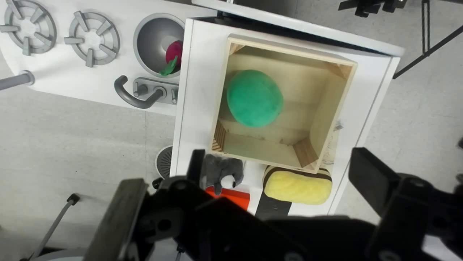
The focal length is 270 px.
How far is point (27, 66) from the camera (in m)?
0.737
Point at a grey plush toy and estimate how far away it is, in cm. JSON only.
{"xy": [222, 174], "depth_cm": 36.4}
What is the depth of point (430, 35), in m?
1.044
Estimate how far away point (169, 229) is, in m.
0.116
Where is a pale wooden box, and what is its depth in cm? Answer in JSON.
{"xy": [311, 73], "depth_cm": 32.4}
